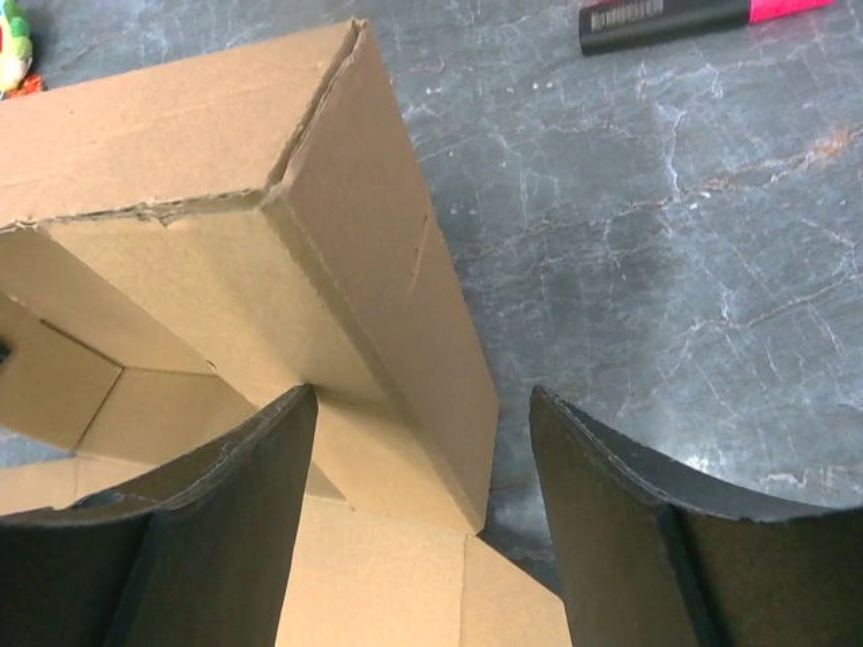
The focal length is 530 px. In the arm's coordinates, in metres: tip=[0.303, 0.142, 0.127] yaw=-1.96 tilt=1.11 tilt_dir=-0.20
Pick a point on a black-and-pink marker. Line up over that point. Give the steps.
Black-and-pink marker: at (612, 26)
Where the gripper would land: (432, 400)
Offset right in the image ≈ 0.063 m
Offset up in the image ≈ 0.180 m
Image right, in the arm's axes = (cos(yaw), sin(yaw)) = (cos(-1.96), sin(-1.96)) = (-0.379, -0.925)
Image up, in the arm's axes = (-sin(yaw), cos(yaw)) = (0.925, -0.379)
Move = offset right * image right + offset up * image up = 0.063 * (-0.379, -0.925) + 0.180 * (0.925, -0.379) = (0.143, -0.126) m
New position = tip + move = (0.303, 0.142) + (0.143, -0.126) = (0.446, 0.016) m
Length of the move = sqrt(0.143^2 + (-0.126)^2) = 0.191 m
Already lined up (within 0.02 m)? 0.191 >= 0.02, so no
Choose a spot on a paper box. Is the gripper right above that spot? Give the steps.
Paper box: at (223, 241)
Where the gripper would land: (432, 400)
Offset right in the image ≈ -0.016 m
Offset up in the image ≈ 0.027 m
Image right, in the arm's axes = (cos(yaw), sin(yaw)) = (cos(-1.96), sin(-1.96)) = (-0.379, -0.925)
Image up, in the arm's axes = (-sin(yaw), cos(yaw)) = (0.925, -0.379)
Move = offset right * image right + offset up * image up = -0.016 * (-0.379, -0.925) + 0.027 * (0.925, -0.379) = (0.031, 0.005) m
New position = tip + move = (0.303, 0.142) + (0.031, 0.005) = (0.334, 0.147) m
Length of the move = sqrt(0.031^2 + 0.005^2) = 0.031 m
Lined up (within 0.02 m)? 0.031 >= 0.02, so no
